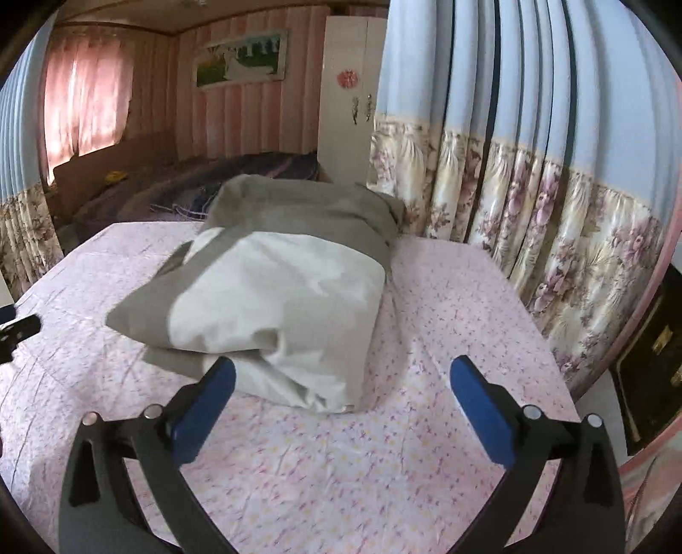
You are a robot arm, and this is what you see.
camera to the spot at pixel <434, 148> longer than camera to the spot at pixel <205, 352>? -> yes
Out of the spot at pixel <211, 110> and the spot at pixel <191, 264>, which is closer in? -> the spot at pixel <191, 264>
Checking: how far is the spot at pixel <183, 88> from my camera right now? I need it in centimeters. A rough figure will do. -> 239 cm
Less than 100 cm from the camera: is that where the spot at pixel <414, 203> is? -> yes
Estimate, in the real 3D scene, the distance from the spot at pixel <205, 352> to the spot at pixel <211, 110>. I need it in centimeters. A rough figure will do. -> 373 cm
